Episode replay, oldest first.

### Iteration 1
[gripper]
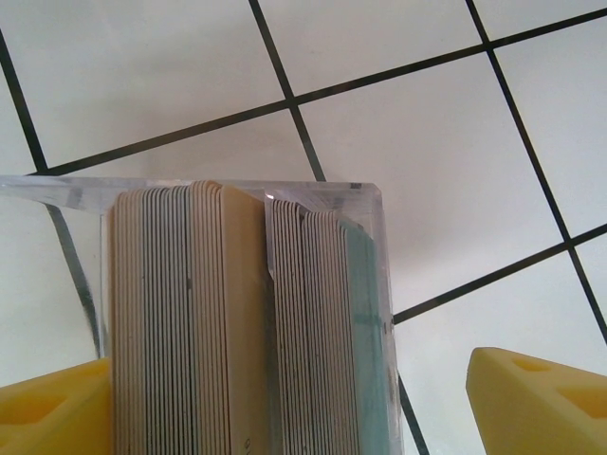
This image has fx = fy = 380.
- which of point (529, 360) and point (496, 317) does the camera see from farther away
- point (496, 317)

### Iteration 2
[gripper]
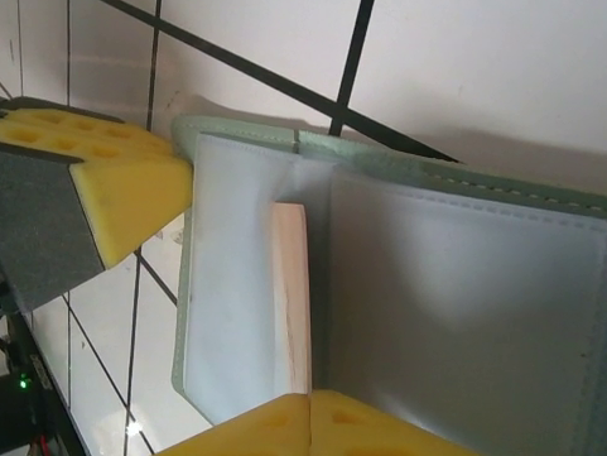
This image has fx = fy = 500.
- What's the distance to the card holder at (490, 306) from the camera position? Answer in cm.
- 8.7 centimeters
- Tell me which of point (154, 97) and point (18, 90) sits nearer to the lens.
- point (154, 97)
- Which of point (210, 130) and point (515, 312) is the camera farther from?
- point (210, 130)
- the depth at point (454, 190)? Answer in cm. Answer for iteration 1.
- 16.5 centimeters
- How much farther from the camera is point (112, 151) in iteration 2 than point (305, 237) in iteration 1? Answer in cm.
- 7.9 centimeters

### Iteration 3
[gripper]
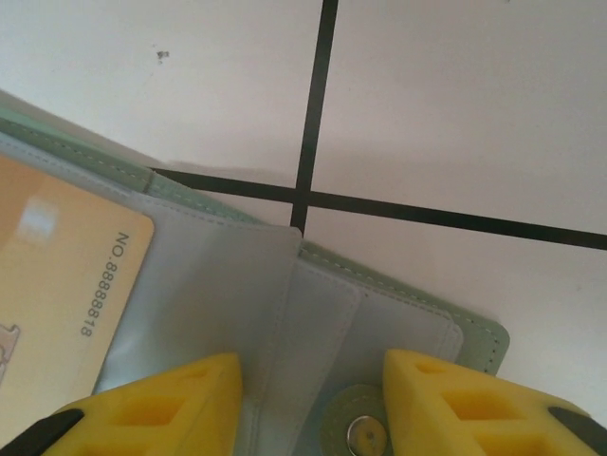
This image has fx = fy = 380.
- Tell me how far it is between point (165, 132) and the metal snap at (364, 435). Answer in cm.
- 9.2 centimeters
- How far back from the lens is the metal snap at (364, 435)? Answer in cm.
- 9.2 centimeters
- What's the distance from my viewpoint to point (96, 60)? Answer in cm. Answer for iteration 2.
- 23.1 centimeters
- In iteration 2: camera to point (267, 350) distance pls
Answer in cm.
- 14.0 centimeters
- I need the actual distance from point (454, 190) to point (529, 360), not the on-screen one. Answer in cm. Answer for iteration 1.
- 9.8 centimeters
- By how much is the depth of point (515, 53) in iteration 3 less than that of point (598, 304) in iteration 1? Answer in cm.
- 7.5 centimeters
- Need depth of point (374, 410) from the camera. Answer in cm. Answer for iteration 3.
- 9.2 centimeters
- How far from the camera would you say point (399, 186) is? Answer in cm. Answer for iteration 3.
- 9.7 centimeters
